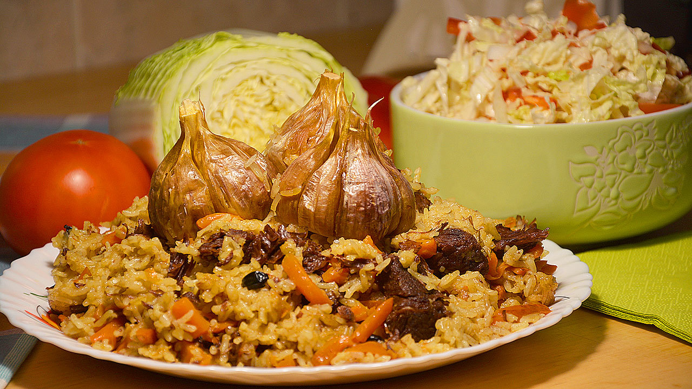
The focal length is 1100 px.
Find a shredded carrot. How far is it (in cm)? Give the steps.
Pixel: (304, 280)
Edge pixels: (284, 256), (329, 304)
Span in pixels = √((329 − 284)² + (304 − 256)²) = 66 px
Real span ≈ 2.6 cm
Depth = focal length × real span / span in pixels = 1100 × 2.6 / 66 = 43.3 cm
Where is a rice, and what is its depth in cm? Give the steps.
Pixel: (280, 300)
Edge pixels: (48, 293), (553, 290)
Span in pixels = √((553 − 48)² + (293 − 290)²) = 505 px
Real span ≈ 20.3 cm
Depth = focal length × real span / span in pixels = 1100 × 20.3 / 505 = 44.2 cm
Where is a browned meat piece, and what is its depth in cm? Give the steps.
Pixel: (409, 303)
Edge pixels: (389, 255), (428, 337)
Span in pixels = √((428 − 389)² + (337 − 255)²) = 91 px
Real span ≈ 3.6 cm
Depth = focal length × real span / span in pixels = 1100 × 3.6 / 91 = 43.5 cm
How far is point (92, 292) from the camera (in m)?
0.45
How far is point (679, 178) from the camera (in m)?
0.58
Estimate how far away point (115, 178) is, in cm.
61.3
